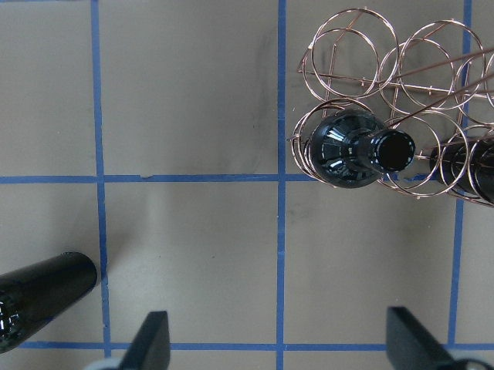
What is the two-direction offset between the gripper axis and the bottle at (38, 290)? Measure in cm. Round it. Left: 23 centimetres and down: 7 centimetres.
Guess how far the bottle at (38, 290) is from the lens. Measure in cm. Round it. Around 37 centimetres.
